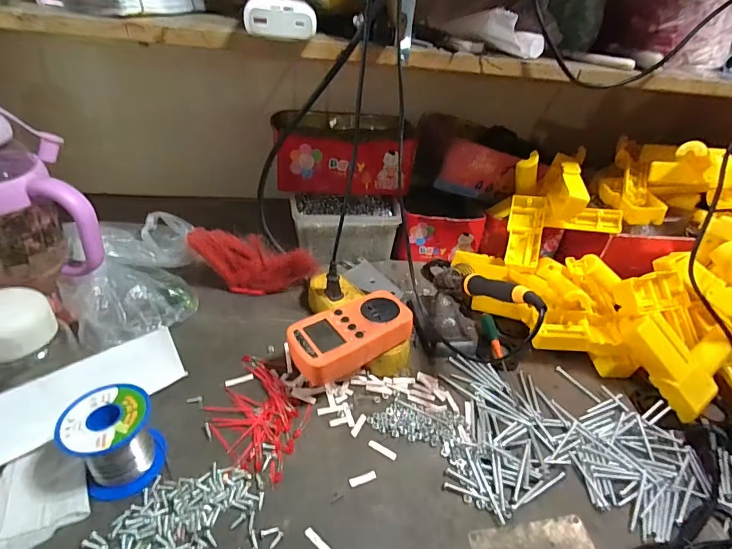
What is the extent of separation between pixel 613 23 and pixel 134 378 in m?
0.731

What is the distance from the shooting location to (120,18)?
0.419 metres

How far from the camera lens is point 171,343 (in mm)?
439

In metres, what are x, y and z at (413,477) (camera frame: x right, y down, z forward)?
(0.043, 0.182, 0.379)

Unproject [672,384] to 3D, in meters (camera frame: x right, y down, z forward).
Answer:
(0.326, 0.117, 0.449)

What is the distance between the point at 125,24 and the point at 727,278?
752mm

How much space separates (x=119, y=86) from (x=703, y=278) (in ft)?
2.851

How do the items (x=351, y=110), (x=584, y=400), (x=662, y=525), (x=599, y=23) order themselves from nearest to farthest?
(x=662, y=525) → (x=584, y=400) → (x=599, y=23) → (x=351, y=110)

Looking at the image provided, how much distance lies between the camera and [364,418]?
419 mm

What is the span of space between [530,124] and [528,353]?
470mm

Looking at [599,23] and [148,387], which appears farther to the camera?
[599,23]

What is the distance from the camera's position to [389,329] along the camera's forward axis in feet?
1.415

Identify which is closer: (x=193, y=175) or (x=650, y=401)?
(x=650, y=401)

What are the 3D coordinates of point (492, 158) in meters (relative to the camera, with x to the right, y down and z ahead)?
(0.195, -0.179, 0.650)

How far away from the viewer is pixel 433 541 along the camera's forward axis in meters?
0.337

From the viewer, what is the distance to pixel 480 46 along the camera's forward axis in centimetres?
50.5

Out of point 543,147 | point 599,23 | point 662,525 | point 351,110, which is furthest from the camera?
point 543,147

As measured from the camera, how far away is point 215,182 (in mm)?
760

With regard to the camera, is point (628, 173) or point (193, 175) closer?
point (628, 173)

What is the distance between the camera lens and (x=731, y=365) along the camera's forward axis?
20.06 inches

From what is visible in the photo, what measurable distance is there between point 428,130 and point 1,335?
61.3 centimetres

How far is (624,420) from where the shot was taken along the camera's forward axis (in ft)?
1.452

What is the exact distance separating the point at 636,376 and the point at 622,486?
6.44 inches
